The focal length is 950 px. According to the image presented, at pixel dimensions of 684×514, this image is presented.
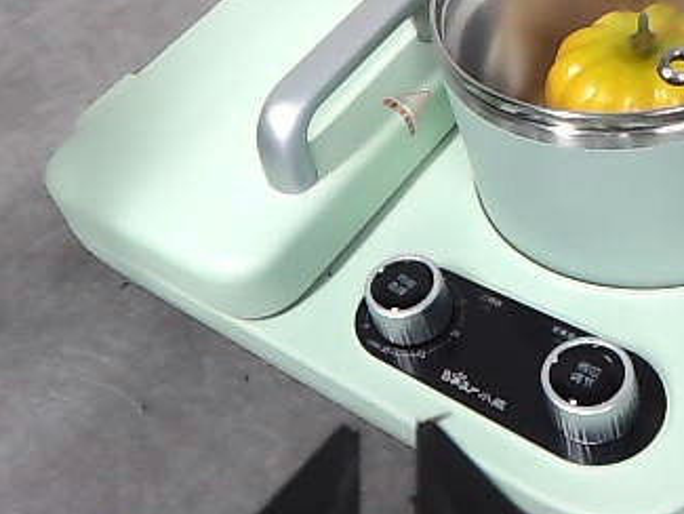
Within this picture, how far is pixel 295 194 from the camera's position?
41.1 cm

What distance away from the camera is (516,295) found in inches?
15.26

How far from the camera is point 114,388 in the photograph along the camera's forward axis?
49.2 centimetres

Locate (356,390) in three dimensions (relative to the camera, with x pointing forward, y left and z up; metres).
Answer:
(0.380, -0.006, -0.053)

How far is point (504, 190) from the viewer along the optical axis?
37.5 cm

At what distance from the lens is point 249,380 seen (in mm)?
470

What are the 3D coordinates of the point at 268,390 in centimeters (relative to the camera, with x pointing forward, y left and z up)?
(46.2, 3.5, -6.5)

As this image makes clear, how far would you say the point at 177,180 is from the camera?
1.448 feet

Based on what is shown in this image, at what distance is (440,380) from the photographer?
369 mm

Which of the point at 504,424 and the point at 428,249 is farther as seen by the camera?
the point at 428,249

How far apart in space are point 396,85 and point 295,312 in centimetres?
11.5

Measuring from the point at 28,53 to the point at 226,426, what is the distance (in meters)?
0.402

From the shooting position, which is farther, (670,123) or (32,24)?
(32,24)

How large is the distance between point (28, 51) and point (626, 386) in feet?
1.838

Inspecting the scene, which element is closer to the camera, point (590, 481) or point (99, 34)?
point (590, 481)

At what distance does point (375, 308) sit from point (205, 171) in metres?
0.115

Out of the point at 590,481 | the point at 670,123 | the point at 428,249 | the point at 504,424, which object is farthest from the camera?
the point at 428,249

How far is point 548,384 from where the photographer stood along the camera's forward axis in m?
0.334

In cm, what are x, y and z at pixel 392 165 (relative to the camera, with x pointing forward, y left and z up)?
(43.4, -2.3, 4.2)

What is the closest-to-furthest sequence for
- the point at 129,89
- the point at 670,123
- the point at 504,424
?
the point at 670,123 < the point at 504,424 < the point at 129,89

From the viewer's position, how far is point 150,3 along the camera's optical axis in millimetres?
726

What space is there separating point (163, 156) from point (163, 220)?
41 millimetres

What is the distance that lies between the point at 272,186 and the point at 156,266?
0.068 m
